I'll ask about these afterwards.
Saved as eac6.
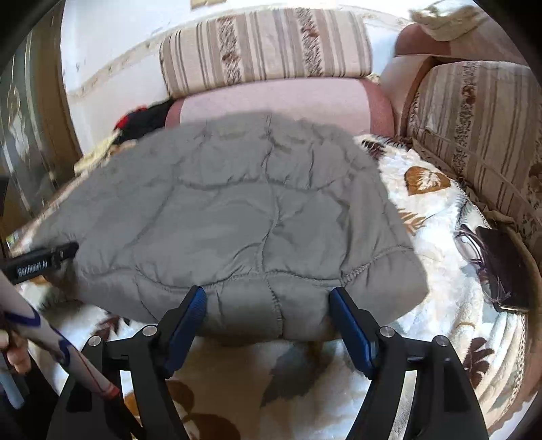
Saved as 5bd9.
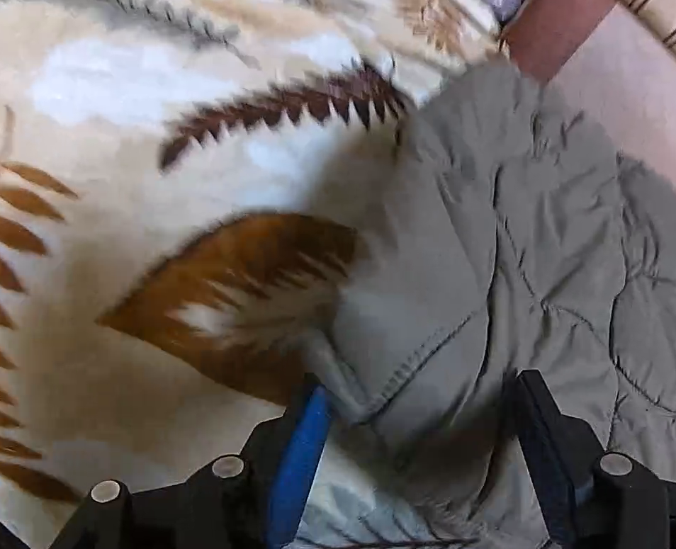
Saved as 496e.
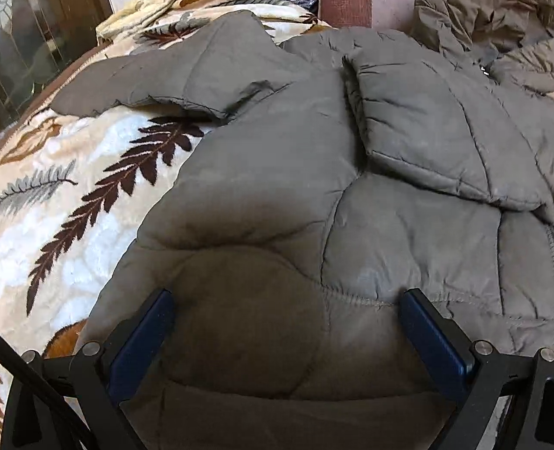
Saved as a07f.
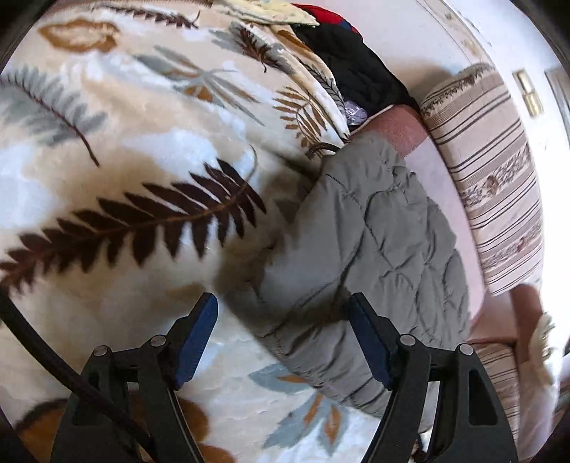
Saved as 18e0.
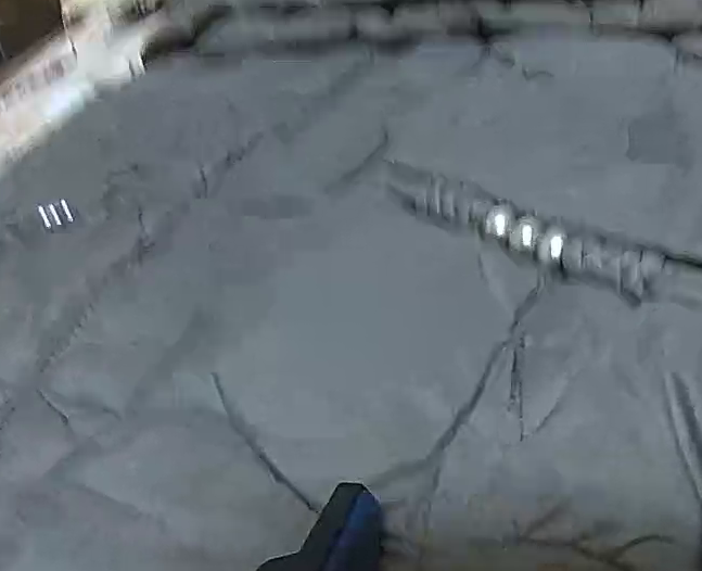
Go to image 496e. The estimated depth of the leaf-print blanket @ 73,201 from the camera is 0.18 m.
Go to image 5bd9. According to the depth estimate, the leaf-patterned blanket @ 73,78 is 0.20 m from the camera.
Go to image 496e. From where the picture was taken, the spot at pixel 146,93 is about 0.18 m away.
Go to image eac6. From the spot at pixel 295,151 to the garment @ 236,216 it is 0.11 m.
